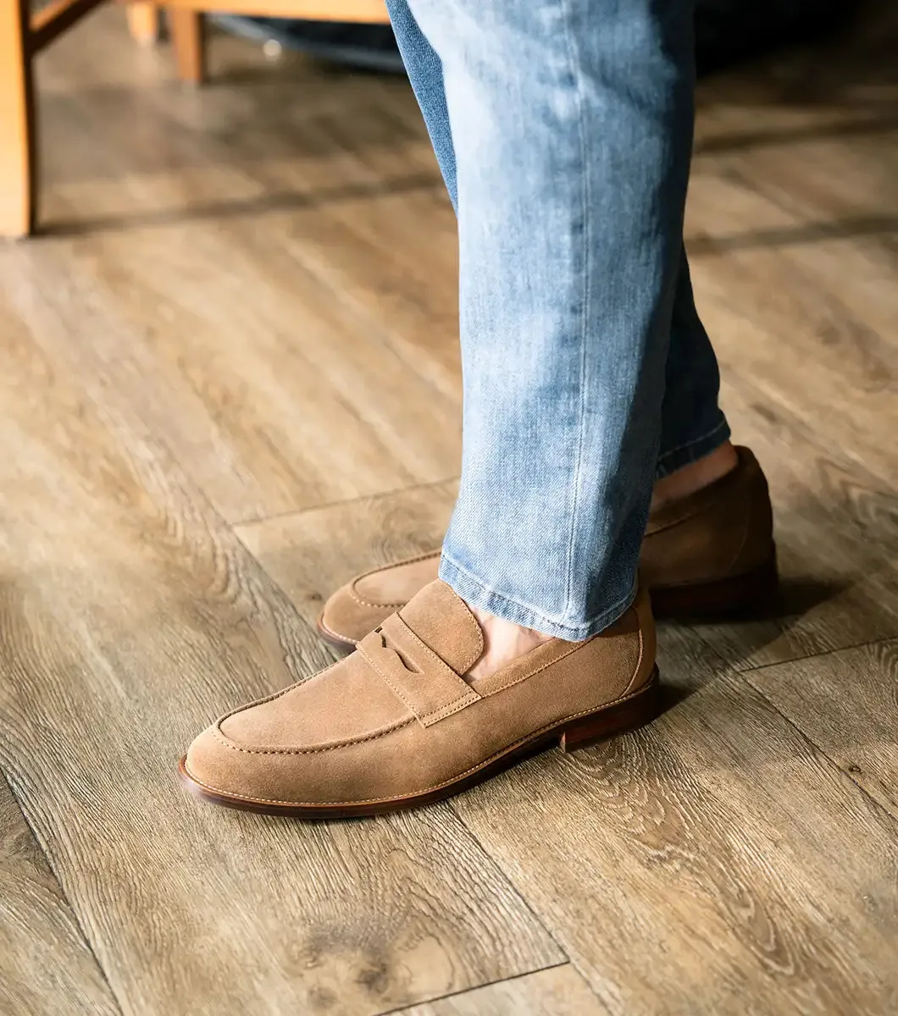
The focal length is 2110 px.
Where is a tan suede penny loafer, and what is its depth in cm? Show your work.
Pixel: (420, 713)
Edges: (184, 774), (652, 656)
Apparent size = sqrt((652 - 184)**2 + (774 - 656)**2) = 483 px
Physical size ~ 27.5 cm
Depth = focal length * physical size / apparent size = 2110 * 27.5 / 483 = 120.1 cm
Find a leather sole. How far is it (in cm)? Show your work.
Pixel: (487, 768)
Edges: (198, 797), (658, 711)
Apparent size = sqrt((658 - 198)**2 + (797 - 711)**2) = 468 px
Physical size ~ 27.3 cm
Depth = focal length * physical size / apparent size = 2110 * 27.3 / 468 = 123.1 cm
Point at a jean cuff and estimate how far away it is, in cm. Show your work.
Pixel: (525, 611)
Edges: (440, 575), (612, 624)
Apparent size = sqrt((612 - 440)**2 + (624 - 575)**2) = 179 px
Physical size ~ 10.2 cm
Depth = focal length * physical size / apparent size = 2110 * 10.2 / 179 = 120.2 cm
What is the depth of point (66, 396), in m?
1.694
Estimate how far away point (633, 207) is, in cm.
107.9
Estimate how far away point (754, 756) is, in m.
1.245
